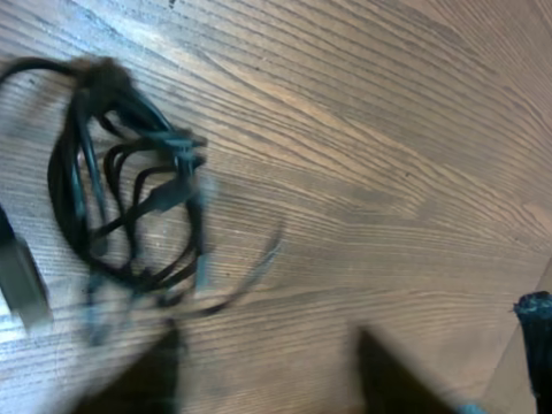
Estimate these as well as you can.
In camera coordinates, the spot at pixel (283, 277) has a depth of 35.0 cm.
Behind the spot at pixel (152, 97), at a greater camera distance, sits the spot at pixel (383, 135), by 12.9 cm.
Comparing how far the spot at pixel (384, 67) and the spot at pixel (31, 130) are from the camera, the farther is the spot at pixel (384, 67).
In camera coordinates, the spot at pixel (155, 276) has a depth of 27.5 cm.
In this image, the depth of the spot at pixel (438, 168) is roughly 43.3 cm.
